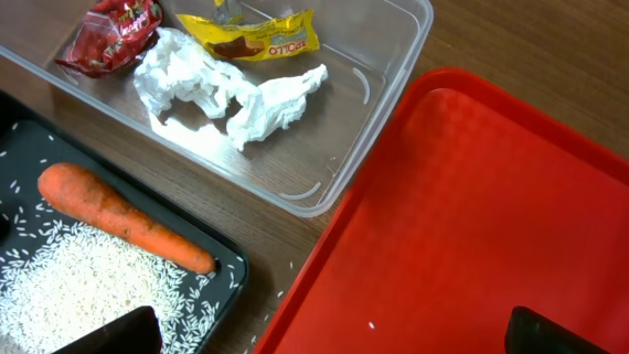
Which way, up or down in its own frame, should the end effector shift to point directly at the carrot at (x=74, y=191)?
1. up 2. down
2.
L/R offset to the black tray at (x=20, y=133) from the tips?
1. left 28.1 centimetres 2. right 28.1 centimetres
1.
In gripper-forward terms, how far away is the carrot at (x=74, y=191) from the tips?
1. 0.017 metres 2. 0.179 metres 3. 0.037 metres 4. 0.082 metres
2.
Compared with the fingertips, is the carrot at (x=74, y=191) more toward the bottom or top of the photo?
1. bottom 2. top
2.
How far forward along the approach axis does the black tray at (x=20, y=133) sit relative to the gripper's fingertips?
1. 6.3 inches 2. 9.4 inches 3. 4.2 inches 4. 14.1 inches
2.
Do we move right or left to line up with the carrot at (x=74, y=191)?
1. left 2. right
1.
